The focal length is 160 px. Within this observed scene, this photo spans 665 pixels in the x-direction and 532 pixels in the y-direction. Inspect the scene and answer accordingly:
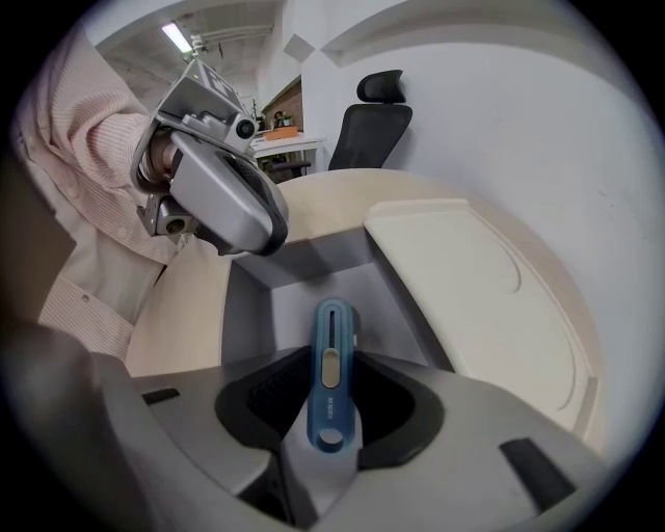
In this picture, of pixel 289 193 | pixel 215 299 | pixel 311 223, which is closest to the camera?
pixel 215 299

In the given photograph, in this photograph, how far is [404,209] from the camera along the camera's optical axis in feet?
0.436

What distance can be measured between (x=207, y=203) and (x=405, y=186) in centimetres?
44.0

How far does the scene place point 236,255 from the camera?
0.387 feet

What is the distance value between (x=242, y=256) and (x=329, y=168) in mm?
1063

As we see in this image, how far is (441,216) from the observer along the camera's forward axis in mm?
139

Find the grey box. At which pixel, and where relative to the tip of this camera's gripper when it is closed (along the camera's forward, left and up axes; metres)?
[302,264], offset (0.040, 0.023, 0.056)

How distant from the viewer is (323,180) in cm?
37.1

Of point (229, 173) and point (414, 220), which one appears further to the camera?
point (414, 220)

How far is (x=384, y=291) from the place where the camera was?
0.156m

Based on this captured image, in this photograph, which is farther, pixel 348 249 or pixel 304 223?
pixel 304 223

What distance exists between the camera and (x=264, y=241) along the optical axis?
75mm

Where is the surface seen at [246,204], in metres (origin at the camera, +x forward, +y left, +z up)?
(0.064, 0.041, 0.029)

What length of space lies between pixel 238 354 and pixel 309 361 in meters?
0.049

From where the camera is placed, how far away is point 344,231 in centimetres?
13.3

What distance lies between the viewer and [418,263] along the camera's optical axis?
4.00 inches

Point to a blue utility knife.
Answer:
(330, 379)

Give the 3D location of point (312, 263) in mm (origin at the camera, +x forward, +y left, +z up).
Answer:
(149, 22, 4)

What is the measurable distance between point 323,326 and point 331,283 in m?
0.059
